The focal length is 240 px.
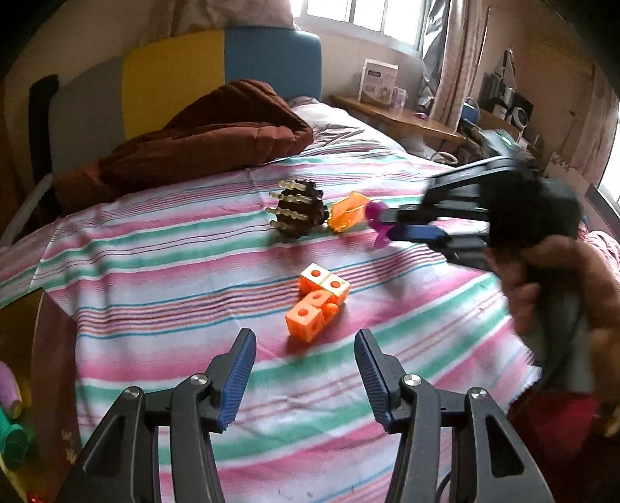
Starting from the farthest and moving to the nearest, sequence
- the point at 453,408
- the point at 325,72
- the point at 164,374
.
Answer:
the point at 325,72 > the point at 164,374 > the point at 453,408

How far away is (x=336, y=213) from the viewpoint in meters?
0.263

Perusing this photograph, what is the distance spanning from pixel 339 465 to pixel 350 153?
494mm

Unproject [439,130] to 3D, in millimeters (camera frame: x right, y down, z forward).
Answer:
(597, -621, 797)

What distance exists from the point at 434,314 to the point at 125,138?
97.4 centimetres

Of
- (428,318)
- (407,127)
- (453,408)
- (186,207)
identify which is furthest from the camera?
(407,127)

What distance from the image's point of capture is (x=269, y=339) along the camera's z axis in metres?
0.176

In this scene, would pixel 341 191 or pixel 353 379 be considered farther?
pixel 341 191

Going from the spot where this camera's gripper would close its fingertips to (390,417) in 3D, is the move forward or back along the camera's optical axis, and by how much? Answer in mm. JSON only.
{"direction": "back", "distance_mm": 68}

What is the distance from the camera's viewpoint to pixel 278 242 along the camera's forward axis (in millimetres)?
247

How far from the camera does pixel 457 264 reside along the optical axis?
0.209m

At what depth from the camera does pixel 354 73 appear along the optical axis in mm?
942

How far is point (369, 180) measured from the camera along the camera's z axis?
14.28 inches

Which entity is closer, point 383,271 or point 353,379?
point 353,379

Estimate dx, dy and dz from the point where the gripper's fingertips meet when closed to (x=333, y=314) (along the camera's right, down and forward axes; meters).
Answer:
(0.023, 0.000, 0.054)

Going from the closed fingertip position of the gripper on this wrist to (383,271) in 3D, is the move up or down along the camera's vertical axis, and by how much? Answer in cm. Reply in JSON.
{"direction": "up", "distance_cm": 3.4}

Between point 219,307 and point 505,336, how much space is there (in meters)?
0.297

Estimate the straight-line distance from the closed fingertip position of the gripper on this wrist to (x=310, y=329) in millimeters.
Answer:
41

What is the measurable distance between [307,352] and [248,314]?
0.183ft

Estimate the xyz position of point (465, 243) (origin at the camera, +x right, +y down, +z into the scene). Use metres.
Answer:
(0.153, -0.025, 0.188)

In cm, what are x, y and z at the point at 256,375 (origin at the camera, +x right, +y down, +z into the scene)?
(-3.4, 7.4, 15.5)

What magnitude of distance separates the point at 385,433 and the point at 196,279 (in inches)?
7.96

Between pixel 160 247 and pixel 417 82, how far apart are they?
5.442ft

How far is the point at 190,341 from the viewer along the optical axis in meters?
0.164

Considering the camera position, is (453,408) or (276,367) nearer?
(453,408)

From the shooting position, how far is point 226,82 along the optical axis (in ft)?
1.958

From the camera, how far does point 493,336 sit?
0.616ft
